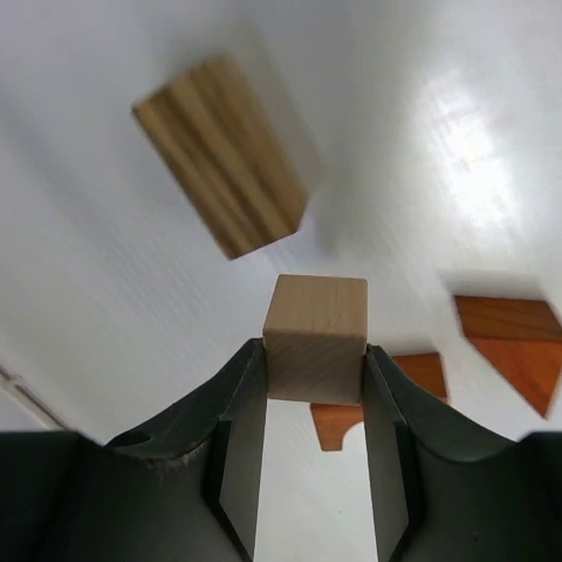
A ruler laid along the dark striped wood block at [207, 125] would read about 58 mm.
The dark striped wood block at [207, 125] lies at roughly 140 mm from the camera.
